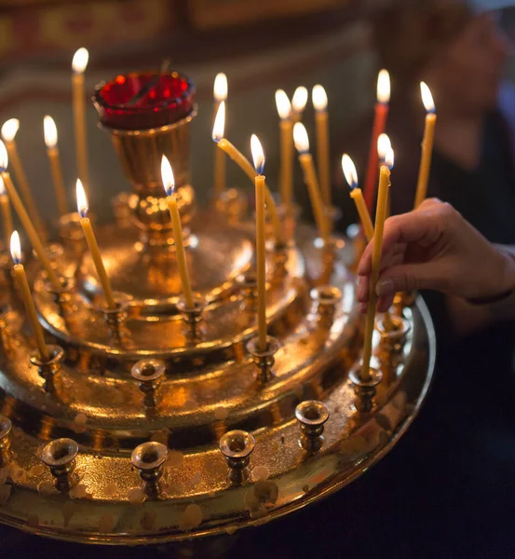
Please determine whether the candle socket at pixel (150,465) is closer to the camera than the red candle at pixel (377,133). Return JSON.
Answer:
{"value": true}
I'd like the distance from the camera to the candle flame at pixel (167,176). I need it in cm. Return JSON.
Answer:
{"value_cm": 67.6}
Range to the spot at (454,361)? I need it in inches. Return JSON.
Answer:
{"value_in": 37.4}
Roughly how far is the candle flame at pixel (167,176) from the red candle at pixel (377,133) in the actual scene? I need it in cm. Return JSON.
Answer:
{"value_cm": 28.9}
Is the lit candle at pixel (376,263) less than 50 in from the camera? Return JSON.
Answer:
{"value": true}
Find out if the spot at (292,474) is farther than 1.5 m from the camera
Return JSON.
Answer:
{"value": false}
